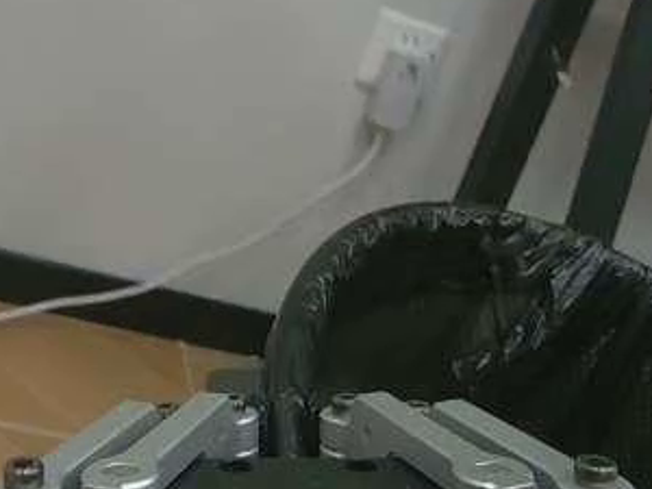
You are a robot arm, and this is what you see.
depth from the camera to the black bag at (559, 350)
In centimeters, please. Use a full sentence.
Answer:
Measured from the camera, the black bag at (559, 350) is 29.9 cm away.
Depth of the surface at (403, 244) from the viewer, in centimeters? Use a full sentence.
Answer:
The range from the camera to the surface at (403, 244) is 28.0 cm.
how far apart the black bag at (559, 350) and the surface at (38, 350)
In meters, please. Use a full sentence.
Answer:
The distance from the black bag at (559, 350) to the surface at (38, 350) is 0.678 m.
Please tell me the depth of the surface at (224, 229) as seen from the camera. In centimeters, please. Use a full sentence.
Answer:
The depth of the surface at (224, 229) is 96.1 cm.
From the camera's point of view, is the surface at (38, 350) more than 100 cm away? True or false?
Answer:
False
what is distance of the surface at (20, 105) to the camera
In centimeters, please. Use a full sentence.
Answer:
The surface at (20, 105) has a depth from the camera of 85.4 cm.
